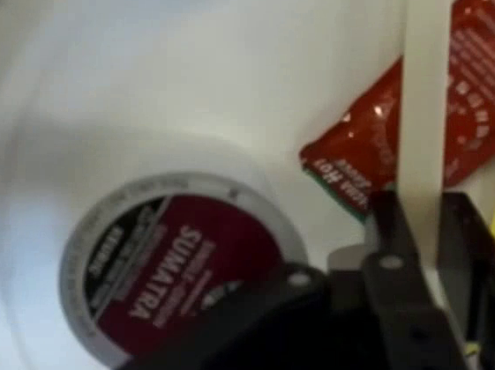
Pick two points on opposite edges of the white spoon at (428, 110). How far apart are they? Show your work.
Physical span ≈ 1.1 cm
Edge pixels: (400, 110), (445, 111)
Span in the image = sqrt((445 - 400)^2 + (111 - 110)^2) = 45 px
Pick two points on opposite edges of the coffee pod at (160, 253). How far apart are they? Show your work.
Physical span ≈ 4.7 cm
Edge pixels: (62, 311), (260, 195)
Span in the image = sqrt((260 - 62)^2 + (311 - 195)^2) = 229 px
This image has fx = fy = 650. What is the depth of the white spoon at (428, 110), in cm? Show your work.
Distance from the camera = focal length * physical span / span in the image = 650 * 1.1 / 45 = 15.9 cm
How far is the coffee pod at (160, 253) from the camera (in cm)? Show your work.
Distance from the camera = focal length * physical span / span in the image = 650 * 4.7 / 229 = 13.3 cm
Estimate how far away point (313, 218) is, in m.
0.177
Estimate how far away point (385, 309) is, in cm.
10.4
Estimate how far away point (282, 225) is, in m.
0.129
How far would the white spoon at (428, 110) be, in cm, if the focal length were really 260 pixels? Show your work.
Distance from the camera = focal length * physical span / span in the image = 260 * 1.1 / 45 = 6.4 cm
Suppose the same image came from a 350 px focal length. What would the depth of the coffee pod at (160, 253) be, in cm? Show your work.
Distance from the camera = focal length * physical span / span in the image = 350 * 4.7 / 229 = 7.2 cm
